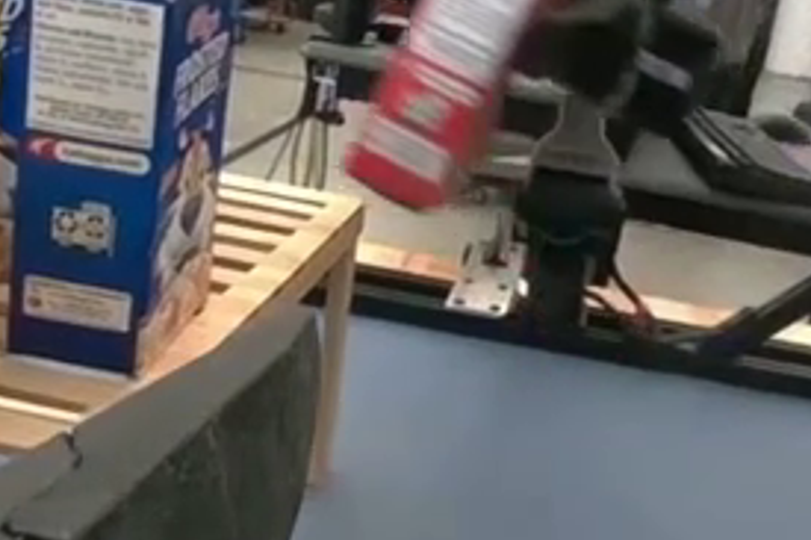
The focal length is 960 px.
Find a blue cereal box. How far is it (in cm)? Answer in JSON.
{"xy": [128, 57], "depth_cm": 26.6}
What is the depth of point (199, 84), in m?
0.30
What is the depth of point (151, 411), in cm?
7.9
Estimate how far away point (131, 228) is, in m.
0.28
